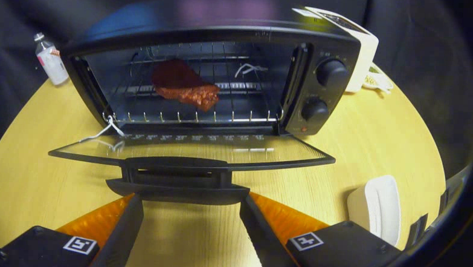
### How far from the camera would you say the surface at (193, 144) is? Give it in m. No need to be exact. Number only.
0.29

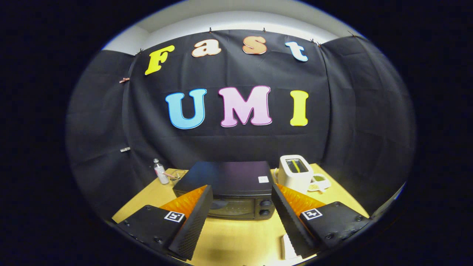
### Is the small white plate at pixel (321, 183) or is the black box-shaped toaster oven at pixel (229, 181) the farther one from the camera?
small white plate

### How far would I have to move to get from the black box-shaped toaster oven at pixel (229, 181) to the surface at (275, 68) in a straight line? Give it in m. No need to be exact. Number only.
0.94

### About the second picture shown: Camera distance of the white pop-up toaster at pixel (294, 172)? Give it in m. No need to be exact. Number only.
0.45

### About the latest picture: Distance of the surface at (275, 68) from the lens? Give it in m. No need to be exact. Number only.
0.78

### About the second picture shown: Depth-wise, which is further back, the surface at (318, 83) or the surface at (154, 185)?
surface at (318, 83)

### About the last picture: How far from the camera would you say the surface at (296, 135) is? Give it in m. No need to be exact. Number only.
0.88

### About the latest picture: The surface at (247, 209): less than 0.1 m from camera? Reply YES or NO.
NO.

